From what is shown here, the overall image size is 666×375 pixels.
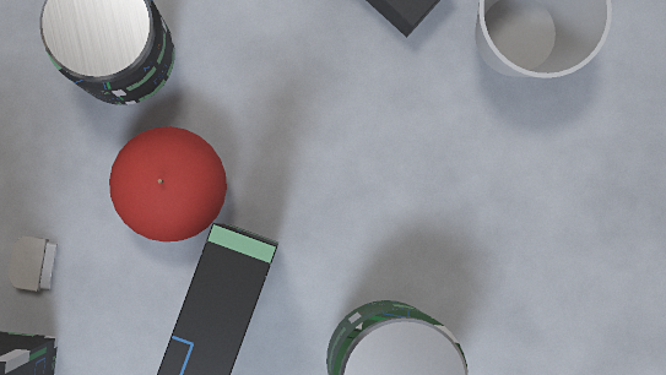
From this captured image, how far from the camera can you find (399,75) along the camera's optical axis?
69.4cm

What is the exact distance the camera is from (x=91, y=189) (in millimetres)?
679

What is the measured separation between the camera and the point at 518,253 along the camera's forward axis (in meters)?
0.69

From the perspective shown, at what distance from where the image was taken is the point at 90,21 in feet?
1.92

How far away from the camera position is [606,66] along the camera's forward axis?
70.3 cm

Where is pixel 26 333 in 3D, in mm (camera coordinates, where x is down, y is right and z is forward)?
(104, -217, 669)

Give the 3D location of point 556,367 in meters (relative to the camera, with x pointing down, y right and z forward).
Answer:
(0.132, 0.164, 0.691)

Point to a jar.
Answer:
[107, 37]

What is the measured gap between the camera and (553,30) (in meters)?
0.70

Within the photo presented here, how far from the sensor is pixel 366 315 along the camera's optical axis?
0.61 metres

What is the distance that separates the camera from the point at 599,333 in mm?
694
